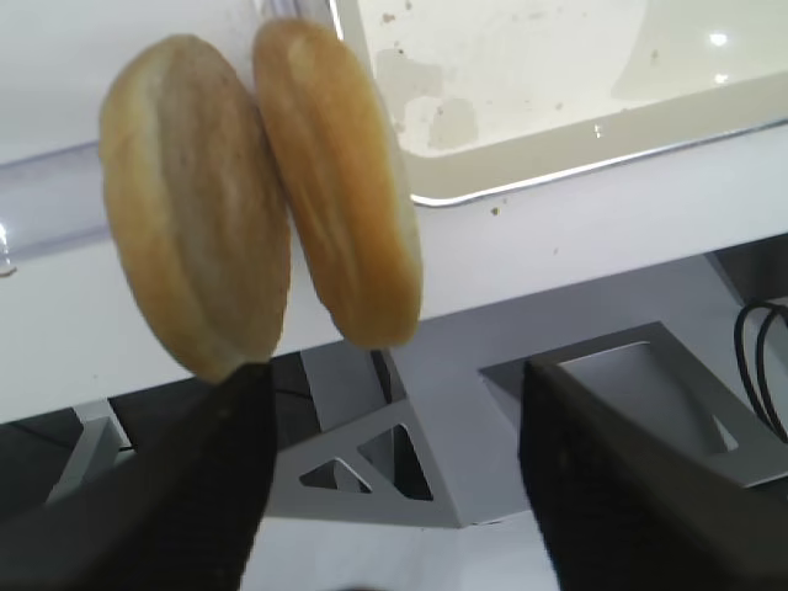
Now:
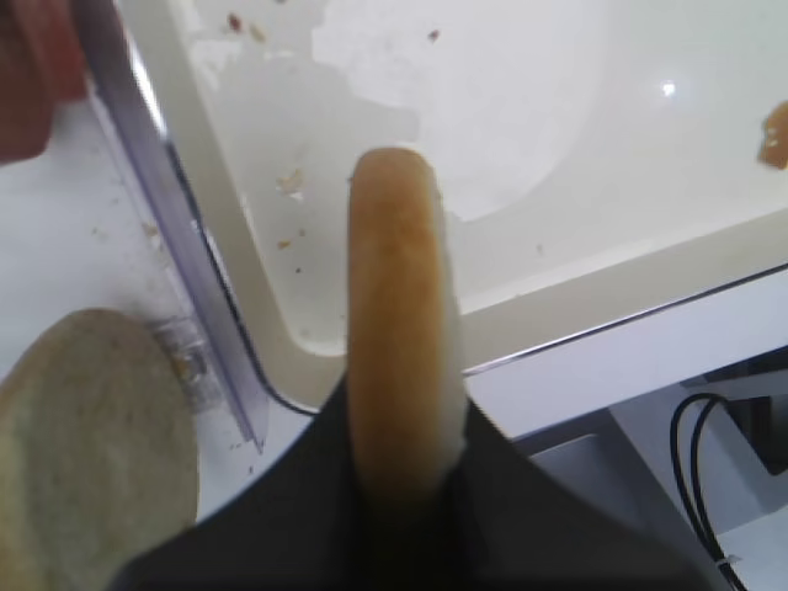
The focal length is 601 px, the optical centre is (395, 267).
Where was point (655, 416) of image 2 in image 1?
[715, 331]
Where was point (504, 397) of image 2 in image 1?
[592, 229]
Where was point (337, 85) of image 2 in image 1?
out of view
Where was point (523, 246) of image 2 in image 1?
[638, 49]
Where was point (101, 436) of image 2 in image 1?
[215, 154]
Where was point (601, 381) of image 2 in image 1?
[694, 222]
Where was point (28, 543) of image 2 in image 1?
[159, 200]
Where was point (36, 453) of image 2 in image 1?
[165, 124]
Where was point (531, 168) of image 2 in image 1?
out of view
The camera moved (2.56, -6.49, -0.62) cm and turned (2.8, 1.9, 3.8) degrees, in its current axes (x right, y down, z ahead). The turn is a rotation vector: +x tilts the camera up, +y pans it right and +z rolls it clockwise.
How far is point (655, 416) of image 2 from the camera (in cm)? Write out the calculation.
Match in image 1: (715, 331)
Lens distortion: small
With the camera's turn undone = (715, 331) rotated by (-2.8, -1.9, -3.8) degrees = (696, 339)
Parallax in y = 339 - 416 = -77 px
Pixels from centre = 339 - 267 = 72 px
Depth = (focal length · move down - pixels from centre · move ahead) / parallax = (601 · (-6.49) - 72 · (-0.62)) / (-77) = (-3900.49 - (-44.64)) / (-77) = -3855.85 / (-77) = 50.1 cm
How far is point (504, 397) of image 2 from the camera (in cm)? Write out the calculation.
Match in image 1: (592, 229)
Lens distortion: small
With the camera's turn undone = (592, 229) rotated by (-2.8, -1.9, -3.8) degrees = (568, 246)
Parallax in y = 246 - 397 = -151 px
Pixels from centre = 246 - 267 = -21 px
Depth = (focal length · move down - pixels from centre · move ahead) / parallax = (601 · (-6.49) - (-21) · (-0.62)) / (-151) = (-3900.49 - 13.02) / (-151) = -3913.51 / (-151) = 25.9 cm
